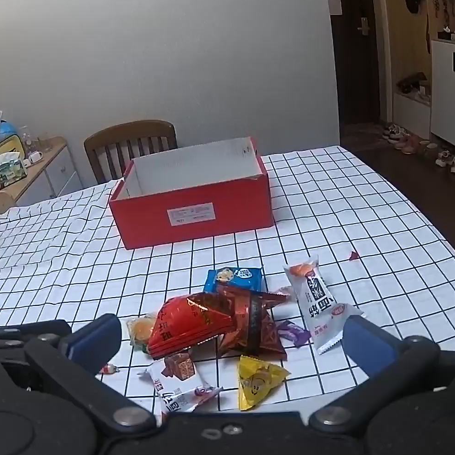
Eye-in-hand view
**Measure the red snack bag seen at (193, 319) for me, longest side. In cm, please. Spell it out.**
Ten centimetres.

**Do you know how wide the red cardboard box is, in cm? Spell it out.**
Twenty-seven centimetres.

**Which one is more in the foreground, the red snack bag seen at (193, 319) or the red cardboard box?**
The red snack bag.

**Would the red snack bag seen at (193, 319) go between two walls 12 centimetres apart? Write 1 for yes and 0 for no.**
1

